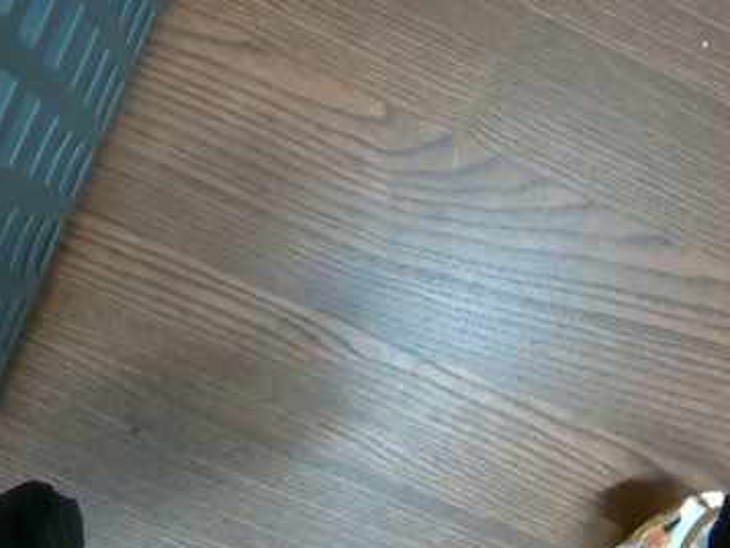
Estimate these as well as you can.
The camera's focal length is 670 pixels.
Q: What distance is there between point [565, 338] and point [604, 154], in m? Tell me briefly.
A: Point [604, 154] lies at a distance from point [565, 338] of about 0.112 meters.
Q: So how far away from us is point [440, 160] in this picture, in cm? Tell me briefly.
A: From where the picture was taken, point [440, 160] is about 38.0 centimeters away.
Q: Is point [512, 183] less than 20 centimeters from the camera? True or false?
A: false
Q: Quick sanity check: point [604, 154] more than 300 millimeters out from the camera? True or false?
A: true
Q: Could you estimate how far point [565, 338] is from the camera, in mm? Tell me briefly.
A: The distance between the lens and point [565, 338] is 381 millimeters.
